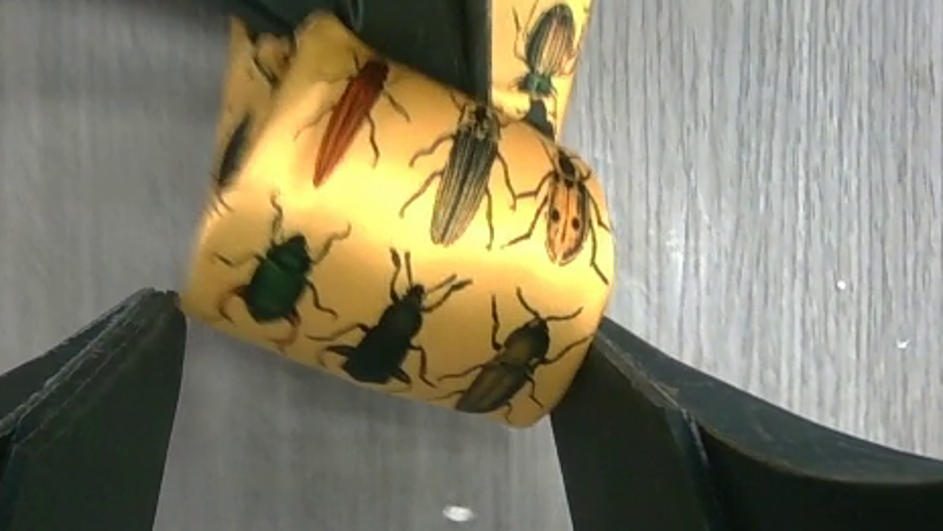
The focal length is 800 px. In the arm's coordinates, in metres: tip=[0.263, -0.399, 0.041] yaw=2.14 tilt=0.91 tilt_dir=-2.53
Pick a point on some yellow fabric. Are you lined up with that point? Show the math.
Yellow fabric: pixel (407, 241)
Where the gripper would land if lowered straight down: (362, 313)
Offset right in the picture ≈ 0.009 m
Offset up in the picture ≈ 0.013 m
Picture right, in the arm's axes = (cos(yaw), sin(yaw)) = (cos(2.14), sin(2.14)) = (-0.539, 0.842)
Picture up, in the arm's axes = (-sin(yaw), cos(yaw)) = (-0.842, -0.539)
Move = offset right × picture right + offset up × picture up = 0.009 × (-0.539, 0.842) + 0.013 × (-0.842, -0.539) = (-0.016, 0.001) m
Goal = tip + move = (0.263, -0.399) + (-0.016, 0.001) = (0.247, -0.398) m
Length of the move = √((-0.016)² + 0.001²) = 0.016 m
Lined up (within 0.02 m)? 0.016 < 0.02, so yes
